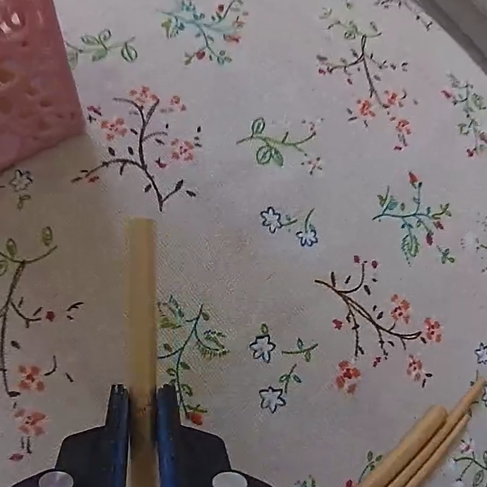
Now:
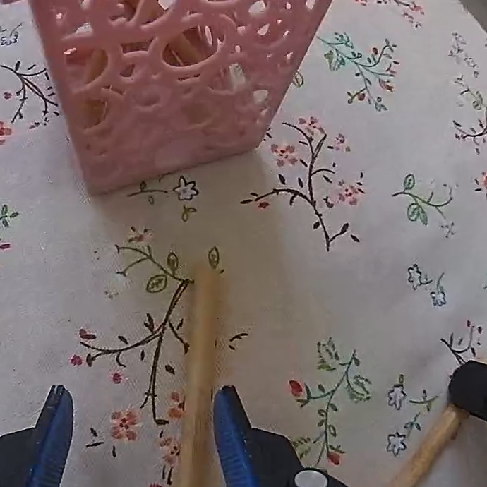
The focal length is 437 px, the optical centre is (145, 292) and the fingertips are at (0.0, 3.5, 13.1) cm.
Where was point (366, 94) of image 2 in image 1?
[207, 51]
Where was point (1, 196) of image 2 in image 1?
out of view
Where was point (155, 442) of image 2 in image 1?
[11, 413]
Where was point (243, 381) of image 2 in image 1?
[84, 349]
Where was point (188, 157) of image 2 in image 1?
[16, 150]
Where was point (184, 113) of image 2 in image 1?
out of view
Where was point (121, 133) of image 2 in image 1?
out of view
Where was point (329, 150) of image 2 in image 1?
[161, 114]
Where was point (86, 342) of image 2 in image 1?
out of view
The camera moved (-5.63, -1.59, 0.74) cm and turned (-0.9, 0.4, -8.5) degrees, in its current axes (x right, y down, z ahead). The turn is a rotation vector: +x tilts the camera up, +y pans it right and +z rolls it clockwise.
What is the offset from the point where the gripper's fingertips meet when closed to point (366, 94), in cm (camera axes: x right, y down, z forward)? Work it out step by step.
Match in image 1: (207, 51)
Lens distortion: too large to triangulate
Depth ~ 16.1 cm
Right of the camera ~ 9.8 cm
Down from the camera ~ -8.8 cm
Offset = (right, down, depth) - fingertips = (9.8, -8.8, 16.1) - (0.0, 3.5, 13.1) = (9.8, -12.3, 3.0) cm
Between the fingers? no
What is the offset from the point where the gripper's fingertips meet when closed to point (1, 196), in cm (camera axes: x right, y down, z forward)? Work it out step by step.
Match in image 1: out of view, so can't triangulate
Depth ~ 14.9 cm
Right of the camera ~ -5.2 cm
Down from the camera ~ -3.5 cm
Offset = (right, down, depth) - fingertips = (-5.2, -3.5, 14.9) - (0.0, 3.5, 13.1) = (-5.2, -7.0, 1.8) cm
Between the fingers? no
